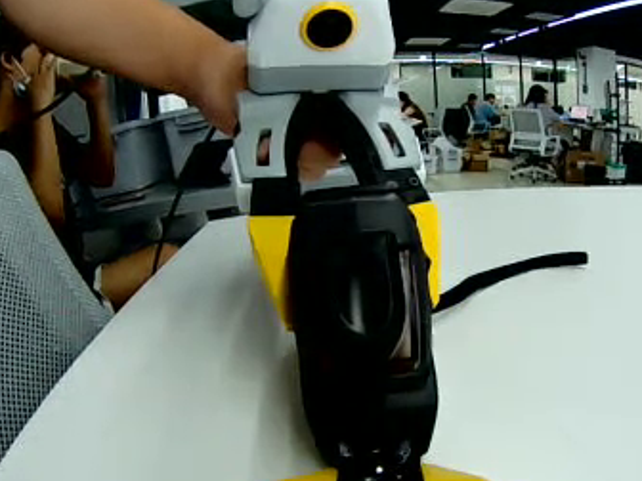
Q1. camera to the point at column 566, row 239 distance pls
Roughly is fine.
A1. 31 centimetres

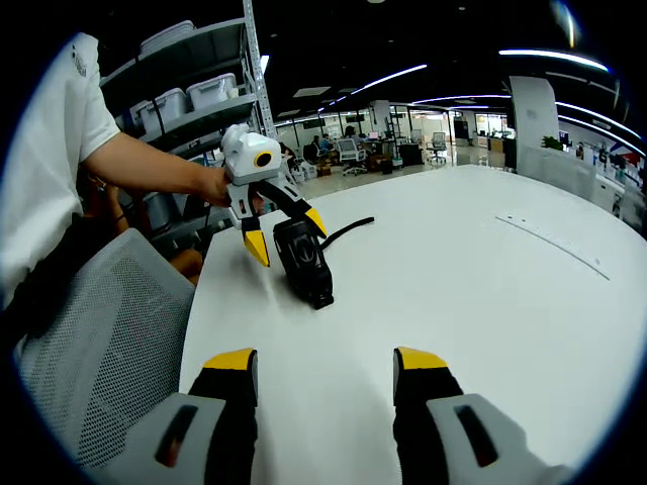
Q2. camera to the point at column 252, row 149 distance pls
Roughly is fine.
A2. 25 centimetres

